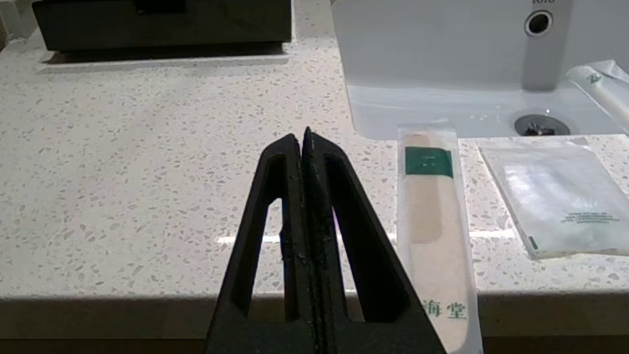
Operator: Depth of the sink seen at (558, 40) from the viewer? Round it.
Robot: About 66 cm.
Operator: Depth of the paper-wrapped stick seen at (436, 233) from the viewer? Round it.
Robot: About 31 cm.
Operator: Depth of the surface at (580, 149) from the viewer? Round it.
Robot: About 38 cm.
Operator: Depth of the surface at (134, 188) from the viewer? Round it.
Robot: About 35 cm.
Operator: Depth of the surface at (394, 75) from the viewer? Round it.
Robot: About 67 cm.
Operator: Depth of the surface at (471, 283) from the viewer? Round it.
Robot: About 28 cm.
